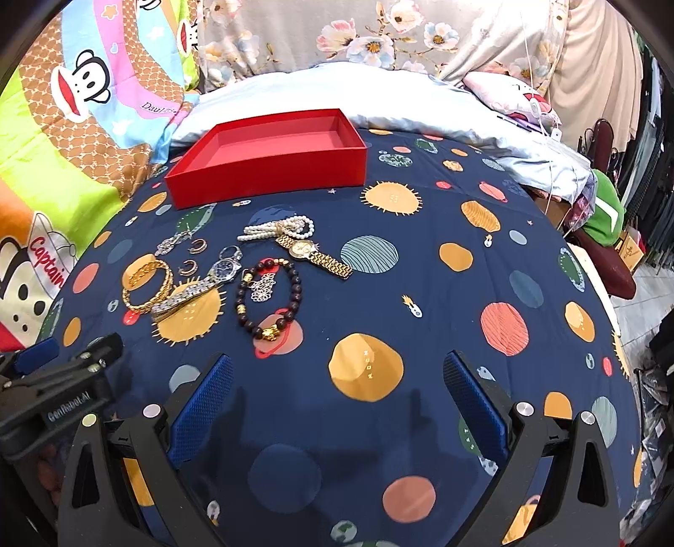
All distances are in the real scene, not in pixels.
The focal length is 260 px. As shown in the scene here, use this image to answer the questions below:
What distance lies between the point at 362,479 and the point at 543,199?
70.1 cm

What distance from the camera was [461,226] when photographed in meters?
0.25

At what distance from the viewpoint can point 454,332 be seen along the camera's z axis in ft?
0.56

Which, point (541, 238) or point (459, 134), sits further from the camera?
point (459, 134)

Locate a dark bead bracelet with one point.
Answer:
[269, 298]

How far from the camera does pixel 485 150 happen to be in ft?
1.51

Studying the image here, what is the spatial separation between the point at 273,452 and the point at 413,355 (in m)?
0.11

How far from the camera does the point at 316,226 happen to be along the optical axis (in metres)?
0.24

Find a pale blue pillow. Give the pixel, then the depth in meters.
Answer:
[337, 97], 0.546 meters

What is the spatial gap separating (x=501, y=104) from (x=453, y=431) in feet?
3.65

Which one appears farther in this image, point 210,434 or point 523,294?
point 523,294

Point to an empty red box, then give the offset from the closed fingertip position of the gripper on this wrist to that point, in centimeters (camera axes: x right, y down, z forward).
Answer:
(269,157), offset (-7.4, -17.0, 11.9)

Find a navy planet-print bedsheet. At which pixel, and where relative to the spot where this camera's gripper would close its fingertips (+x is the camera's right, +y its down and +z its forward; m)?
(421,274), offset (0.067, -0.044, 0.077)

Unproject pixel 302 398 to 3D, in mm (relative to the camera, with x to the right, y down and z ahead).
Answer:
(-21, 68, 143)

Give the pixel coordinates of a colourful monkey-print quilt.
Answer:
(63, 147)

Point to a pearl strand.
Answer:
[276,227]

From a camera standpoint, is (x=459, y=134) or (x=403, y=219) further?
(x=459, y=134)

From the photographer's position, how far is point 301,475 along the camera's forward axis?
0.11m

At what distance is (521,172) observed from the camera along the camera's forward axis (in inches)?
18.04

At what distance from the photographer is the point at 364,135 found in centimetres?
42.2

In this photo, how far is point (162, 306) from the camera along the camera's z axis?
17.7 cm

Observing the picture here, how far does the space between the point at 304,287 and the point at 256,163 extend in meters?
0.15

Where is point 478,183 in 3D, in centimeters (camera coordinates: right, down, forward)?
(20.6, -14.7, 32.3)
